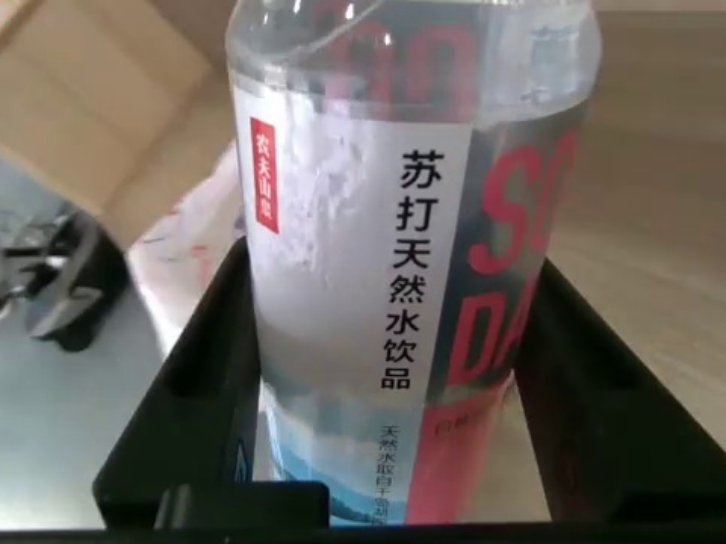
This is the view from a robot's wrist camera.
| range delta the spot at pixel (127, 133) minus the bottle seen at (406, 227) (centimeters) | 74 |
| closest between the spot at pixel (654, 358) and the spot at pixel (55, 80) | spot at pixel (654, 358) |
| est. distance the spot at pixel (73, 157) to the bottle seen at (406, 227) (centimeters) | 87 |
| Euclidean distance the spot at pixel (717, 309) to the spot at pixel (654, 358) (centimeters) | 5 |
| the spot at pixel (165, 238) z-depth (centimeters) | 50 |
| the spot at pixel (73, 157) distance to camera (centimeters) | 78 |
| estimated 3D distance, the spot at pixel (144, 203) to the spot at pixel (55, 80) (centimeters) | 22 |
